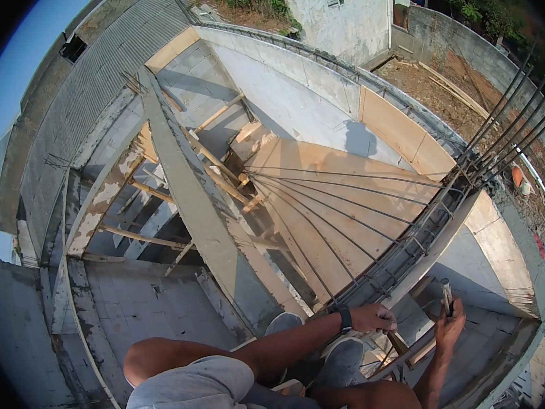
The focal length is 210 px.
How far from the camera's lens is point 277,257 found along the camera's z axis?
6.814ft

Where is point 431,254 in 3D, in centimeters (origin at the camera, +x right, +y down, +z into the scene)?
(51.0, 15.9, 51.8)

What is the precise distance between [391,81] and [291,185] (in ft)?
16.604

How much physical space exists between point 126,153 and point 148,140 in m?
0.190

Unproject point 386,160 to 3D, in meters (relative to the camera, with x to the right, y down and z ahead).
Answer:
(0.622, -0.246, 1.006)

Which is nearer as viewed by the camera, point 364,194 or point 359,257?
point 359,257

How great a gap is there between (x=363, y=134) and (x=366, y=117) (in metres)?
0.167

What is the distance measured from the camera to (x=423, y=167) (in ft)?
2.381

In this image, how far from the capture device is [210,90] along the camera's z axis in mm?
2703

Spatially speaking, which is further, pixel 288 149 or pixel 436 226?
pixel 288 149

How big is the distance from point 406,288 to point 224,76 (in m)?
3.173

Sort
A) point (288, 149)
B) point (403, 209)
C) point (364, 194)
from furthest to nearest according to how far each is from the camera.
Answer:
point (288, 149), point (364, 194), point (403, 209)

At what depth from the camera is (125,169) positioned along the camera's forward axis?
4.200 feet

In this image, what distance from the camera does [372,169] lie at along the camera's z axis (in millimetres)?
1071

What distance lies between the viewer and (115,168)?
3.974 ft

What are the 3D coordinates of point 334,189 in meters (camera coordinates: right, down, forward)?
(0.358, -0.091, 1.177)

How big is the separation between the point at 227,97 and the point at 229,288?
3034mm

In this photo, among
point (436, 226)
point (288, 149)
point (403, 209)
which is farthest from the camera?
point (288, 149)

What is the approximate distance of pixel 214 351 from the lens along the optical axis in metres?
0.304

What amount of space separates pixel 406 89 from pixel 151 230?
6.166 meters

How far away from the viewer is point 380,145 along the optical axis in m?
0.938

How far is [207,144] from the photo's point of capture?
11.412ft
